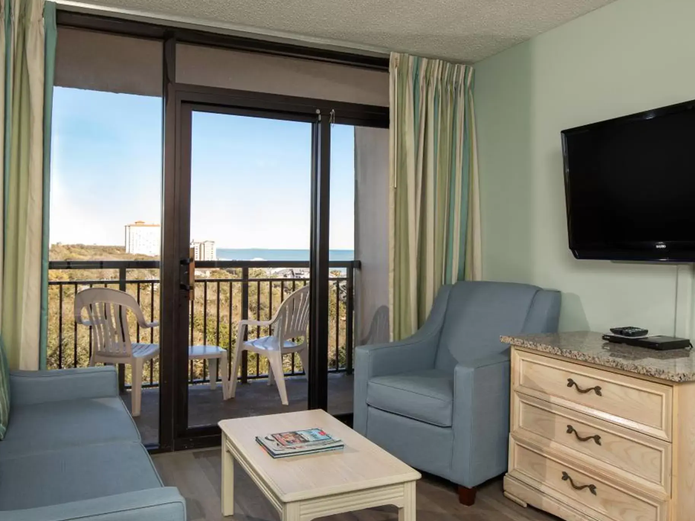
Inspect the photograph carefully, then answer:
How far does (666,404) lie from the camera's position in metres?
2.26

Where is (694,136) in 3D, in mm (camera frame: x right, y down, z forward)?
(1408, -509, 2621)

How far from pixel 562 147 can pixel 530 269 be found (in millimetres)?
771

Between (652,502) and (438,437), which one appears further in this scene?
(438,437)

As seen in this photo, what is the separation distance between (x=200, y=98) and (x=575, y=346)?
234 centimetres

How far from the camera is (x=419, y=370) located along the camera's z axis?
361cm

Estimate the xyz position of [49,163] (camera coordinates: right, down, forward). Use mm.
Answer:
(-1533, -499, 3062)

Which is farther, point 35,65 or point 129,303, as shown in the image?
point 129,303

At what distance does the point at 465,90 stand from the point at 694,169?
1.82 m

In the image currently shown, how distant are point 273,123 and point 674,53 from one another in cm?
211

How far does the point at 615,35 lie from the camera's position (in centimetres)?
319

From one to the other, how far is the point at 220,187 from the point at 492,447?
2044 mm

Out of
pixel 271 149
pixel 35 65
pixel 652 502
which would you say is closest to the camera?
pixel 652 502

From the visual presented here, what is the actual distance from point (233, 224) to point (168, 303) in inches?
24.8

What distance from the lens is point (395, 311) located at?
12.9ft

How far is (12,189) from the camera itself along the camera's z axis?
298cm

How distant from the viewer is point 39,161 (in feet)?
9.89

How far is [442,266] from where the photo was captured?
4065 mm

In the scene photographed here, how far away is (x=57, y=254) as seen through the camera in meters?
4.05

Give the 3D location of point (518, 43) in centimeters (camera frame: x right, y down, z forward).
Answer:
(103, -131, 379)

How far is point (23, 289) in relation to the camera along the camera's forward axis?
2993 mm

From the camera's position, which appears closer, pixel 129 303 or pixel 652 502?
pixel 652 502

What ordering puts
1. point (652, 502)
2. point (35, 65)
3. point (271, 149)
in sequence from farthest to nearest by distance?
1. point (271, 149)
2. point (35, 65)
3. point (652, 502)
